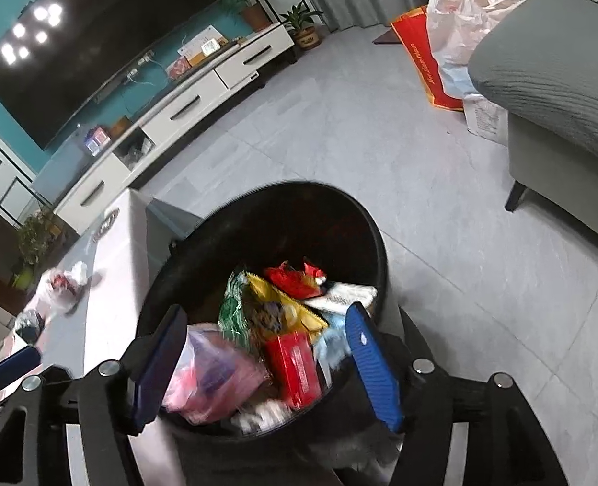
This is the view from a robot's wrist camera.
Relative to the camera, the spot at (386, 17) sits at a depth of 1.59 metres.
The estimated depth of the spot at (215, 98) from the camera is 1.70 metres.
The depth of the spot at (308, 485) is 0.26 metres.
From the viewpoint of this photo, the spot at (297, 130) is 1.23 metres away.
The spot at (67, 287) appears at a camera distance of 0.34 metres.
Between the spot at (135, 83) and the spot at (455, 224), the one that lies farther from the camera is the spot at (135, 83).
